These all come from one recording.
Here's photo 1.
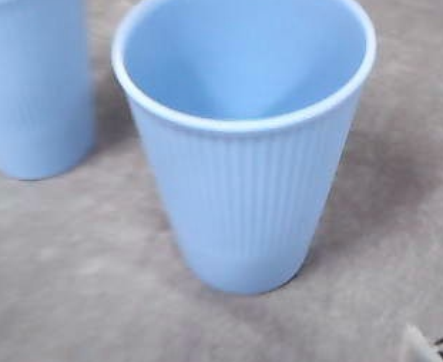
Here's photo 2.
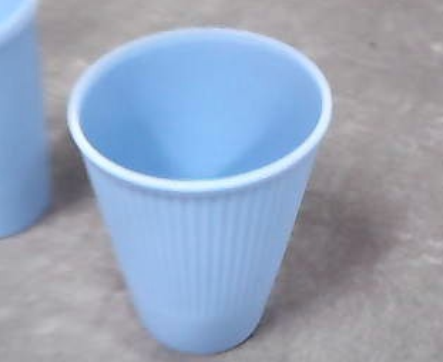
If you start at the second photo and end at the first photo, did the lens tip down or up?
down
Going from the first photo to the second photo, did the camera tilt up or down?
up
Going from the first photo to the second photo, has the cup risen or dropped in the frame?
dropped
